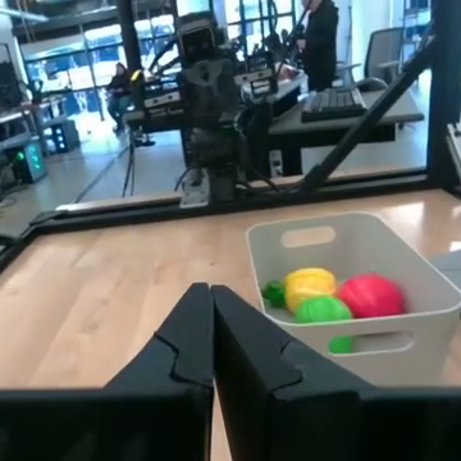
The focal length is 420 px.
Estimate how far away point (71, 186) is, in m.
4.208
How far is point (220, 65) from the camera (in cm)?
52.6
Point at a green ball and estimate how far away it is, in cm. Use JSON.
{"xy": [324, 307], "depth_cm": 36.2}
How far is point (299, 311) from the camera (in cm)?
38.0
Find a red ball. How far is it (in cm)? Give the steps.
Location: (370, 295)
Edges: (340, 298), (402, 293)
Span in the image = sqrt((402 - 340)**2 + (298 - 293)**2) = 62 px
True span ~ 5.5 cm
Distance from the camera = focal length * true span / span in the image = 420 * 5.5 / 62 = 37.3 cm
